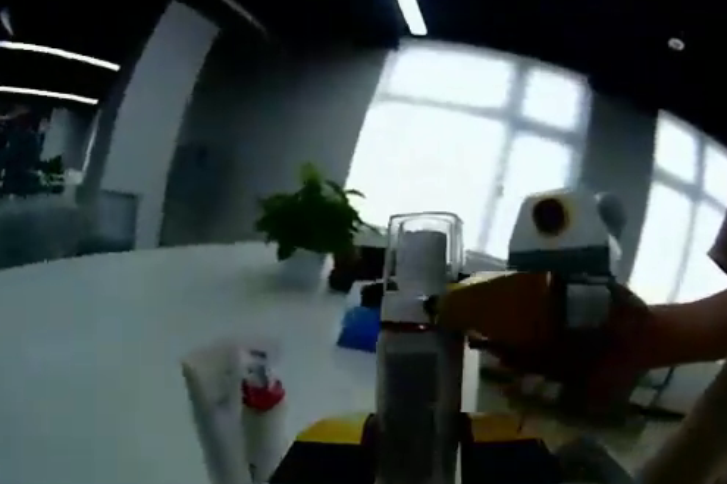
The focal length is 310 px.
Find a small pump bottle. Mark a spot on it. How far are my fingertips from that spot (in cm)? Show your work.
Where the fingertips would meet: at (400, 400), depth ≈ 12.4 cm
Small pump bottle: at (420, 358), depth ≈ 10.8 cm
Forward = object depth - fingertip depth = 10.8 - 12.4 = -1.6 cm
Right of the fingertips ≈ 0.8 cm
Down from the fingertips ≈ -2.3 cm
Total distance = √(forward² + right² + down²) = √((-1.6)² + 0.8² + (-2.3)²) = 2.9 cm
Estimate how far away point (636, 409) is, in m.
1.97
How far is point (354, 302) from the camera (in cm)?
66.2
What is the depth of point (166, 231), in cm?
257.1
